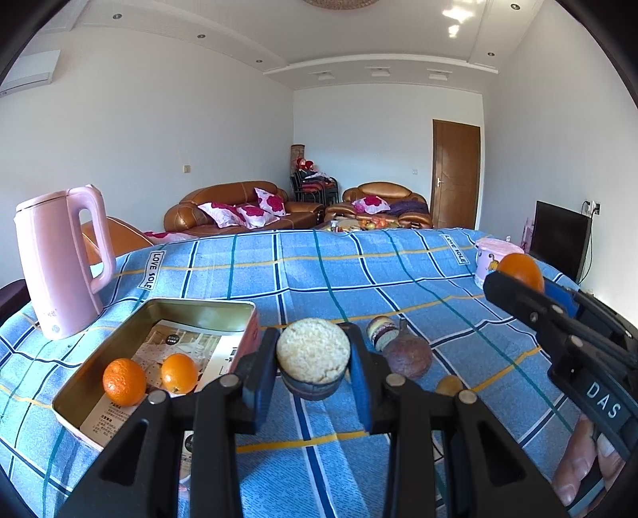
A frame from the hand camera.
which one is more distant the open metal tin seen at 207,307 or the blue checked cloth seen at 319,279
The blue checked cloth is deeper.
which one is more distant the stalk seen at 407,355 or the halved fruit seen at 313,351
The stalk is deeper.
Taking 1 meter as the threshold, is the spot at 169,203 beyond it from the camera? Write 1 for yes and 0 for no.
1
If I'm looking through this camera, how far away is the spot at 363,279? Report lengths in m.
0.40 meters from the camera.
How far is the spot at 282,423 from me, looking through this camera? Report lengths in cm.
Somewhere near 16 centimeters.
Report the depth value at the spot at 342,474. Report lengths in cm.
Approximately 12 centimeters.
